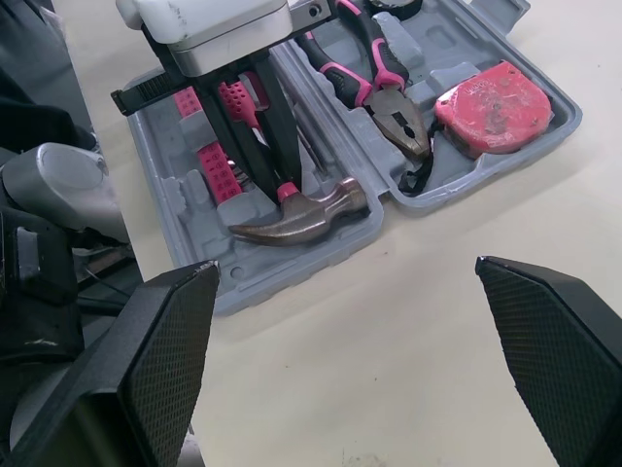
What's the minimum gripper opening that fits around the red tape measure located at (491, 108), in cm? 6 cm
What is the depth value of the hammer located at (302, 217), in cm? 22 cm
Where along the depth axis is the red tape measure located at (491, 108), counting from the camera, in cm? 23 cm
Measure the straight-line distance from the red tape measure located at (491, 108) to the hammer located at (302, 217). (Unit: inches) 5 in
